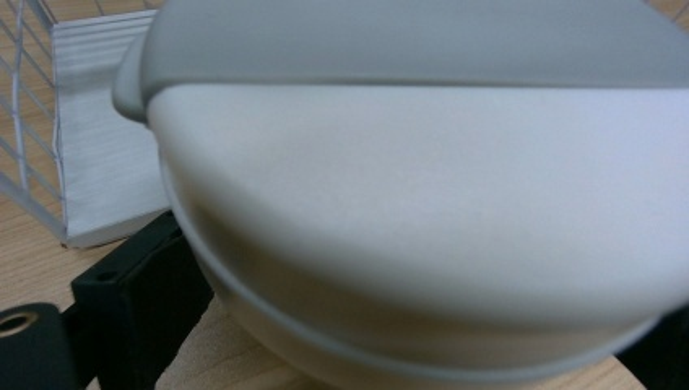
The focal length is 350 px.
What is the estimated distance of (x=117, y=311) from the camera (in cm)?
6.1

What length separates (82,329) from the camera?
61 millimetres

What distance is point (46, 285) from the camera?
137 millimetres

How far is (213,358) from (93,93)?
0.472 feet

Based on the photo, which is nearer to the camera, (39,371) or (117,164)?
(39,371)

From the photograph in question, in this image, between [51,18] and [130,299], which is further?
[51,18]

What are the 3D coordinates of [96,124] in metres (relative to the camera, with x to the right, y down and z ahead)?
(-0.116, -0.033, 0.164)

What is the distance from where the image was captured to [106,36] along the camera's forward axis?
0.201 meters

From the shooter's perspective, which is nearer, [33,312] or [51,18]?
[33,312]

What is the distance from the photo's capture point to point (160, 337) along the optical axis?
0.069m

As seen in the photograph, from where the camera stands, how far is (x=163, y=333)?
0.230ft

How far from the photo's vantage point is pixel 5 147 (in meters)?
0.117

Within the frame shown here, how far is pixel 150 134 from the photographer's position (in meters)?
0.163

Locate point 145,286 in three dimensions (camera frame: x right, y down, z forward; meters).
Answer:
(-0.037, 0.017, 0.065)

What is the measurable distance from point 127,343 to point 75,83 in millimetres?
175

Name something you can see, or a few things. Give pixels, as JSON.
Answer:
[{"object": "container", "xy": [423, 202]}]

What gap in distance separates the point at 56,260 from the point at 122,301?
11.5cm

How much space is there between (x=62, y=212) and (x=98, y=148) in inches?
1.29
